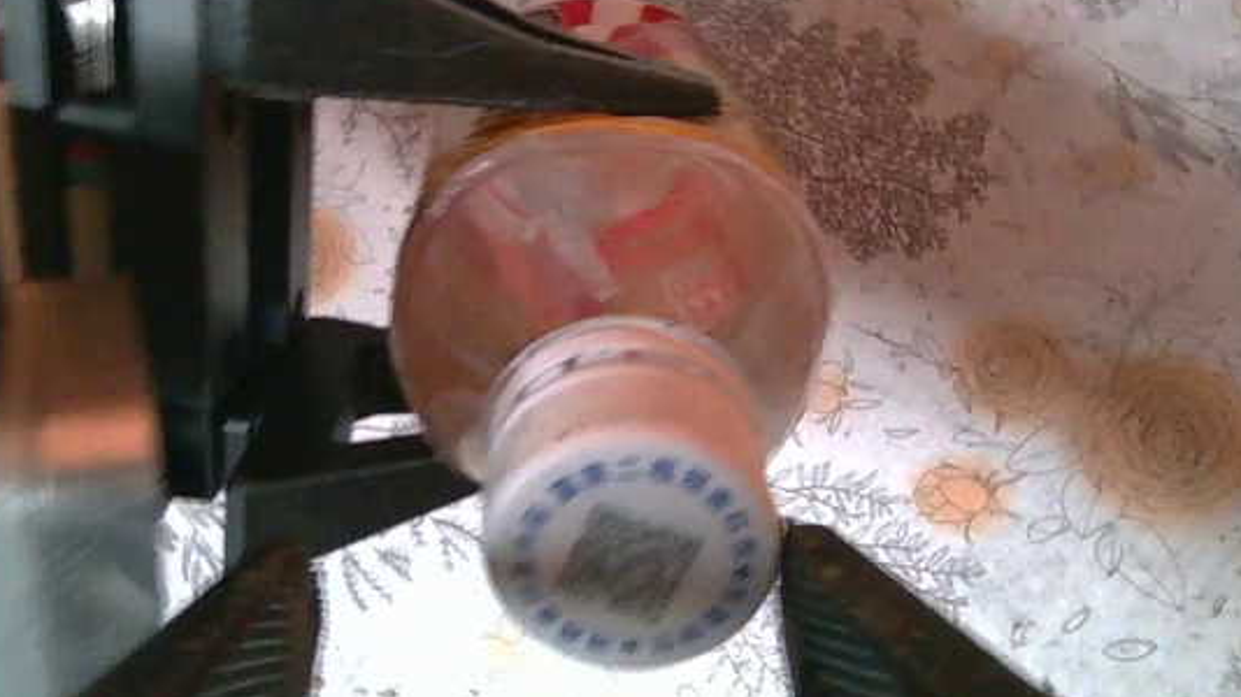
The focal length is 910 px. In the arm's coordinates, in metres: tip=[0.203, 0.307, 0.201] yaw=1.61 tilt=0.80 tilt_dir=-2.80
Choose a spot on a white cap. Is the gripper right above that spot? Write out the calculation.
White cap: at (630, 526)
Going straight down, the gripper lands at: (547, 576)
Gap right in the picture ≈ 0.011 m
Gap up in the picture ≈ 0.005 m
Picture right, in the arm's axes = (cos(yaw), sin(yaw)) = (cos(1.61), sin(1.61)) = (-0.039, 0.999)
Picture up, in the arm's axes = (-sin(yaw), cos(yaw)) = (-0.999, -0.039)
Move = gap right × picture right + gap up × picture up = 0.011 × (-0.039, 0.999) + 0.005 × (-0.999, -0.039) = (-0.005, 0.011) m
Target = tip + move = (0.203, 0.307) + (-0.005, 0.011) = (0.198, 0.318) m
Distance to move = √((-0.005)² + 0.011²) = 0.012 m
Lined up (within 0.02 m)? 0.012 < 0.02, so yes
